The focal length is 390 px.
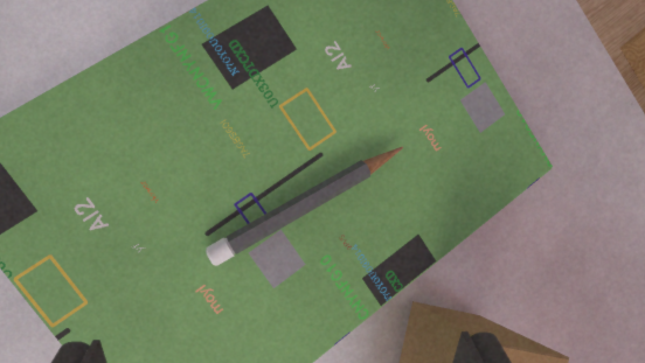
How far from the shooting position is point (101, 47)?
173mm

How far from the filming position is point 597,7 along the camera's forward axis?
1.251m

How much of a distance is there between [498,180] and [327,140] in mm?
93

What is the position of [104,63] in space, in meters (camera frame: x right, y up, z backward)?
(-0.092, 0.050, -0.164)

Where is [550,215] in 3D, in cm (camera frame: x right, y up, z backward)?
(12.8, -1.9, -22.5)

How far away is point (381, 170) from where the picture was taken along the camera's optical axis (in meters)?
0.192

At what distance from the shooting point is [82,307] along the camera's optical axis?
0.520 ft

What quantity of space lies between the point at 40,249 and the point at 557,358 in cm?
21.0

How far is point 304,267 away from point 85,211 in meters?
0.096

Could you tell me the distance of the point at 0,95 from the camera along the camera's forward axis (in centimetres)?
16.2

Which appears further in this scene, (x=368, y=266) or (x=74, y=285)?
(x=368, y=266)

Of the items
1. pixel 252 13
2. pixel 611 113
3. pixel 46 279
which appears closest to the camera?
pixel 46 279

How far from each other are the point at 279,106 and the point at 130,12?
0.079 metres

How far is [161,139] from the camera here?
0.553 feet

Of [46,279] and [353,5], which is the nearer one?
[46,279]

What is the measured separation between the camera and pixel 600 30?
49.23 inches

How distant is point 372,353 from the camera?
0.197m
